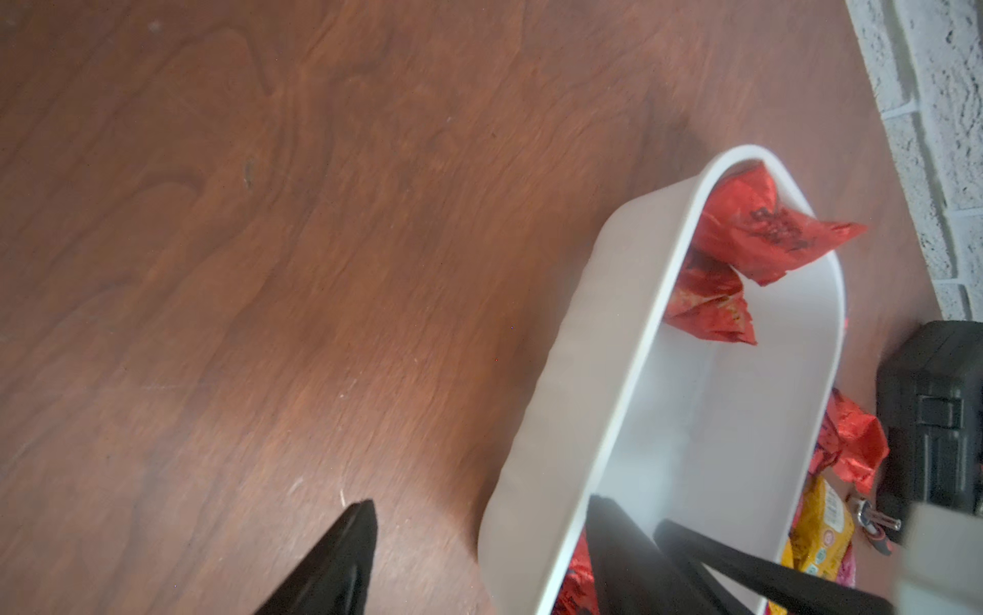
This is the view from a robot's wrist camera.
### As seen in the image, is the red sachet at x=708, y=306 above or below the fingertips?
above

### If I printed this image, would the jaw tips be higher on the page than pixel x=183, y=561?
yes

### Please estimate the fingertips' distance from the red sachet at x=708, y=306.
185 mm

